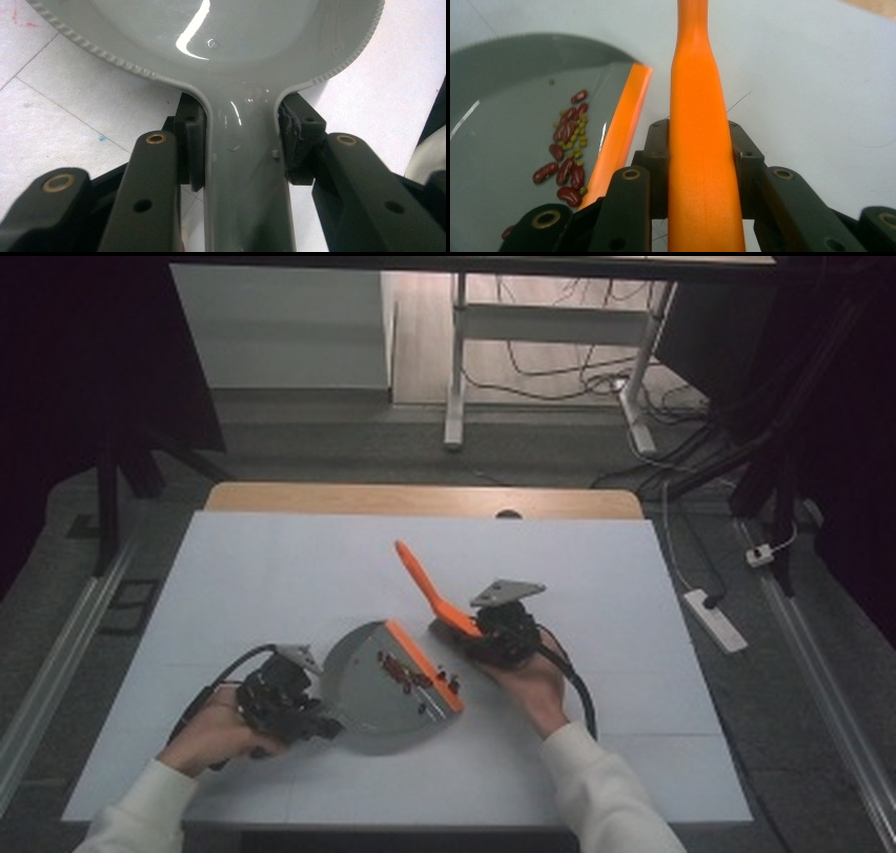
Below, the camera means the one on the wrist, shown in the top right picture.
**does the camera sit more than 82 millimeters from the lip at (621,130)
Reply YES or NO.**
YES

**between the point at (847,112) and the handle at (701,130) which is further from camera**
the point at (847,112)

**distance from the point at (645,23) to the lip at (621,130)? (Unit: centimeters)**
~13.0 centimeters

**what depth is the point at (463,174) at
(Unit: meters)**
~0.152 meters

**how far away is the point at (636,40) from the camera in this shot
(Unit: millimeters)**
~220 millimeters

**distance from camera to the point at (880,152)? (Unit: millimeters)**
~153 millimeters

